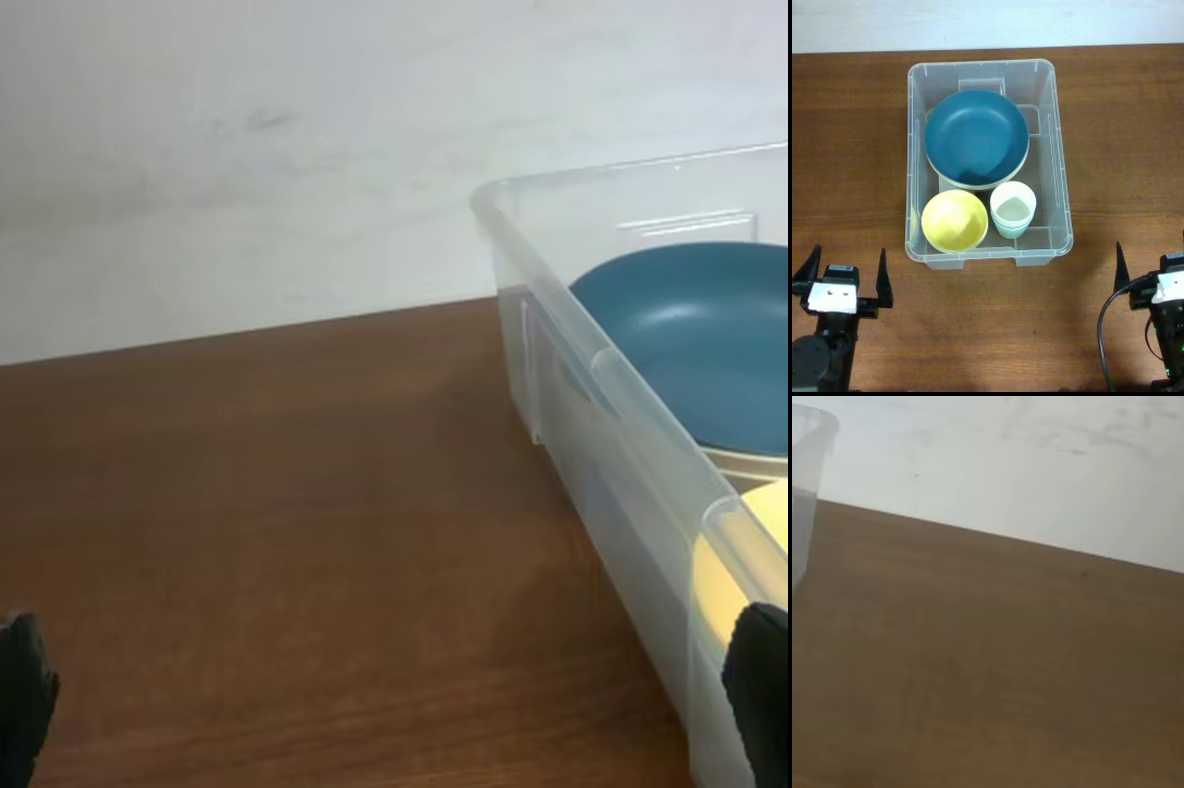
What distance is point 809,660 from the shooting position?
1.207 feet

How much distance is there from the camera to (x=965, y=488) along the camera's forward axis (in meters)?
0.608

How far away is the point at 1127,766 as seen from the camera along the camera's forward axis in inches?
13.82

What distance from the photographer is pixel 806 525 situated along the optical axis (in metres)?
0.423

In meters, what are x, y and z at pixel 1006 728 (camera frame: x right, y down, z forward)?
(0.012, 0.090, 0.355)

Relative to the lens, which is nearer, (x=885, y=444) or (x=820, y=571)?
(x=820, y=571)

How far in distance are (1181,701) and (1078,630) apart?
0.104 m

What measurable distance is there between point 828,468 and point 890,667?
315mm

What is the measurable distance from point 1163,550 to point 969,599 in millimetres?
275

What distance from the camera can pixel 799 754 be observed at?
0.975 feet

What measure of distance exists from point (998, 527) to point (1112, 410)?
178 mm

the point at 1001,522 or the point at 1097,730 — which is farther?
the point at 1001,522

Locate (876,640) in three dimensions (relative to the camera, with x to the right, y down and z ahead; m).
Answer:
(-0.087, 0.037, 0.406)

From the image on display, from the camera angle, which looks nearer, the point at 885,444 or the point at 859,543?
the point at 859,543

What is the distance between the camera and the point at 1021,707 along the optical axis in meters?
0.376

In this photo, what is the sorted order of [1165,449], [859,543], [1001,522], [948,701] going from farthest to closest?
[1001,522] → [1165,449] → [859,543] → [948,701]

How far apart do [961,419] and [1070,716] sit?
34.7 cm

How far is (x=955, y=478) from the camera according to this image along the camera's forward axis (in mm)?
603

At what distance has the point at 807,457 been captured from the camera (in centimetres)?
36.3

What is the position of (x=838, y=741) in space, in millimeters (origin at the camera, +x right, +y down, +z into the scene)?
(-90, 90, 312)

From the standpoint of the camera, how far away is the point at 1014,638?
0.451 m

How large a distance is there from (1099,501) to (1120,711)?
0.289 meters

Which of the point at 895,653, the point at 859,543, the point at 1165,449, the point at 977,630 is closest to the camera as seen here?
the point at 895,653
